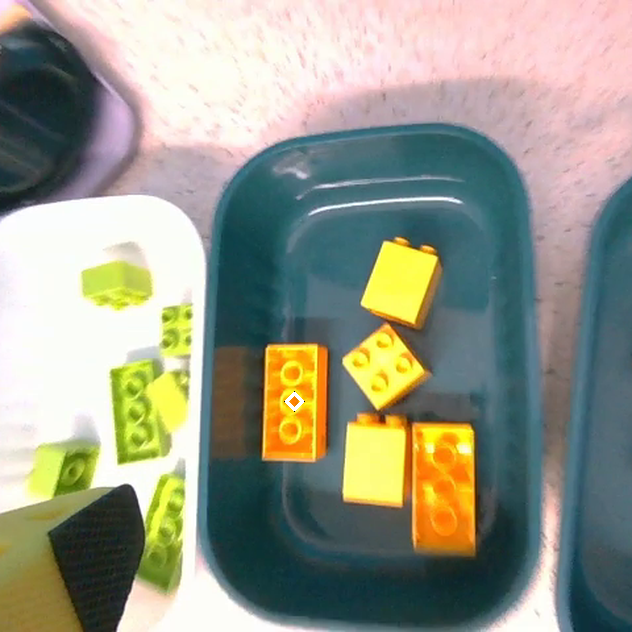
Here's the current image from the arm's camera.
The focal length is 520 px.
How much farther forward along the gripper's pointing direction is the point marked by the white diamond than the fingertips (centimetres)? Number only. 18.2
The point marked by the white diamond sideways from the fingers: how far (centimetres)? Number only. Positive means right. -5.4
